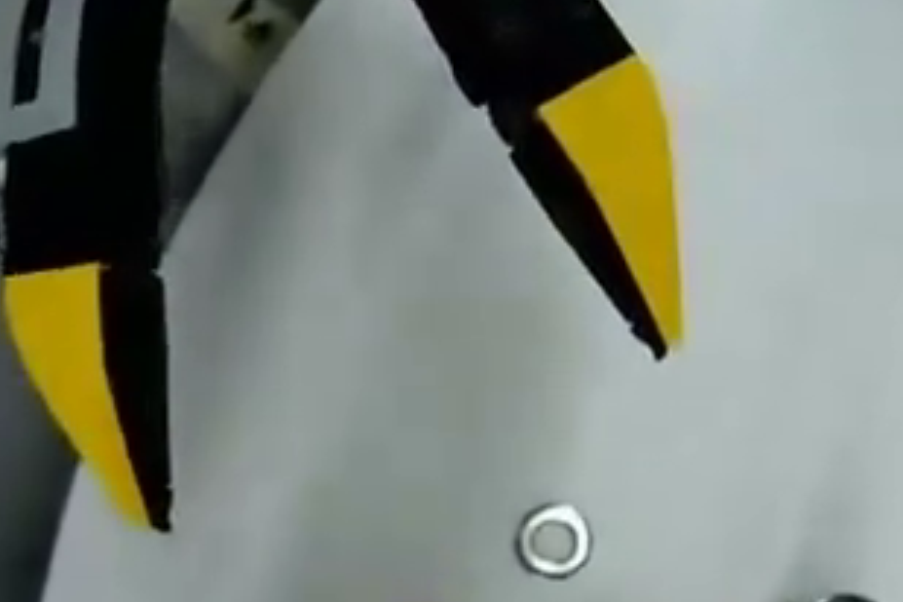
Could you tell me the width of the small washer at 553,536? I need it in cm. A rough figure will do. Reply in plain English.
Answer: Measured across, the small washer at 553,536 comes to 2 cm.
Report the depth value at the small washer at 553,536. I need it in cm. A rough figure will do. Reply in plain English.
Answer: In this image, the depth of the small washer at 553,536 is roughly 16 cm.
